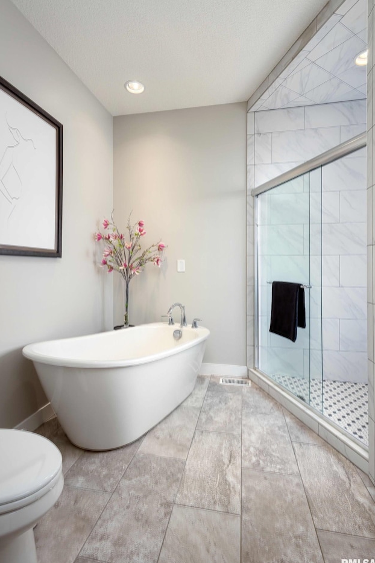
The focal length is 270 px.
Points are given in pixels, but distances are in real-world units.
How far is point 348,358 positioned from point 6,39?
11.1 feet

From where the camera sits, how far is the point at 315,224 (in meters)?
1.98

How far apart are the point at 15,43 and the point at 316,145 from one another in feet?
8.05

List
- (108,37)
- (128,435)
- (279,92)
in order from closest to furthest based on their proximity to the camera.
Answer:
1. (128,435)
2. (108,37)
3. (279,92)

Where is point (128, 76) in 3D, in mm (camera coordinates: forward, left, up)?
(2220, 487, 1682)

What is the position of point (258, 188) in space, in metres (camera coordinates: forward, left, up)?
(2.46, -0.65, 0.84)

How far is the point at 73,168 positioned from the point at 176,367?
1.75m

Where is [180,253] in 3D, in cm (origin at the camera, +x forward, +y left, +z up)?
(273, 7, 29)

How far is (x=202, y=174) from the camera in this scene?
2690mm

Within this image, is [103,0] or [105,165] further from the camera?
[105,165]

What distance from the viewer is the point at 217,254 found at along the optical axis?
268 centimetres

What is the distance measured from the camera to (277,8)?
165 cm

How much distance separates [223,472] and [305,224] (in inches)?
66.8

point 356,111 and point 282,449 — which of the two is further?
point 356,111

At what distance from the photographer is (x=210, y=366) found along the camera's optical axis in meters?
2.70

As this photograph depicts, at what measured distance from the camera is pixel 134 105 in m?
2.63

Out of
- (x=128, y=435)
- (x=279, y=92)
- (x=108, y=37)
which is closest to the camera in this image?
(x=128, y=435)

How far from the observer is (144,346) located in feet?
8.15

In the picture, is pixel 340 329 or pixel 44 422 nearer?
pixel 44 422

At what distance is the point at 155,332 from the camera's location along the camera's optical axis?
2.53m

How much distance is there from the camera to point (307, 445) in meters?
1.60

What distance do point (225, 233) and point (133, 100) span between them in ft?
4.99

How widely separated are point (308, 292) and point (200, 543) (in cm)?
159
